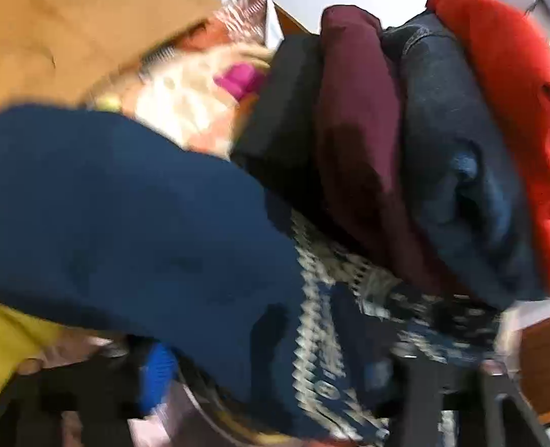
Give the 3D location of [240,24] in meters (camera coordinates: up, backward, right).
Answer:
(0.439, -0.582, -0.071)

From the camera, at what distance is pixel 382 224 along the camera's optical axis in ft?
0.496

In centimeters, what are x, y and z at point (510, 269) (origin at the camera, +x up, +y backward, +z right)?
(-3.0, -15.1, 14.6)

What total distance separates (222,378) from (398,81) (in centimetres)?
15.3

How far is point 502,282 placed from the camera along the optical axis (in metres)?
0.166

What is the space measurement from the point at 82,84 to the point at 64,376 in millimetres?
280

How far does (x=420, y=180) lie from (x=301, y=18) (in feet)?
4.377

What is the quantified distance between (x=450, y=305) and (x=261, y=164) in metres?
0.196

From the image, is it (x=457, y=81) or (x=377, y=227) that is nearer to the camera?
(x=457, y=81)

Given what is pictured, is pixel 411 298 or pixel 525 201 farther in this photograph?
pixel 411 298

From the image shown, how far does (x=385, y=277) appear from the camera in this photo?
19.5cm

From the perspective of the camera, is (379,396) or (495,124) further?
(495,124)

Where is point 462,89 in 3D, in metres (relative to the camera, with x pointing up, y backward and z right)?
(0.054, -0.103, 0.078)

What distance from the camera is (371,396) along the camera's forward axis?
0.067 meters

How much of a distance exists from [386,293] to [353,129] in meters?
0.123

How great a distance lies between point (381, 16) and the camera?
1.012 m

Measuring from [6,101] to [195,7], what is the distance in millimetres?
360

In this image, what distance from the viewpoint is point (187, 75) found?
27.5 cm

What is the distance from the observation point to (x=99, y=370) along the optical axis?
0.062 metres

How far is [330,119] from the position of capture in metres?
0.130

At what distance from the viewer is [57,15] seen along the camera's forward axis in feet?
0.739

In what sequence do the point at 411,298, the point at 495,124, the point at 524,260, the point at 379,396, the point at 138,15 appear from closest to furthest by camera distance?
1. the point at 379,396
2. the point at 495,124
3. the point at 524,260
4. the point at 411,298
5. the point at 138,15

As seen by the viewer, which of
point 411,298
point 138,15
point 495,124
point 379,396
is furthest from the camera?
point 138,15
